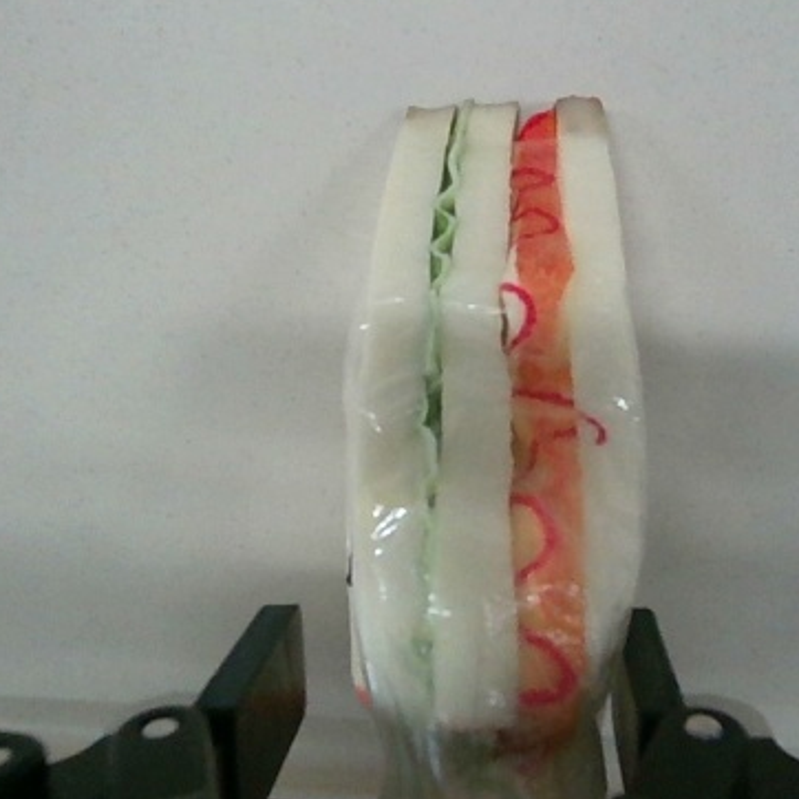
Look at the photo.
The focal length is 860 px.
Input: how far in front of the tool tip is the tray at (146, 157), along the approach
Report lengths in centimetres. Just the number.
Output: 5.4
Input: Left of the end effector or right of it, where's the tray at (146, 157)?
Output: left
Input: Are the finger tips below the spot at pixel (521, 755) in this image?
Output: no
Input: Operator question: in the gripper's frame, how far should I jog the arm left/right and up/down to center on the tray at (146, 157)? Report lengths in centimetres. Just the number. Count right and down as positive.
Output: [-7.6, -9.5]
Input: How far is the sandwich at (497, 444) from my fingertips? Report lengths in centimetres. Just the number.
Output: 4.3
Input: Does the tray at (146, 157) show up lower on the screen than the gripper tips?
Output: no
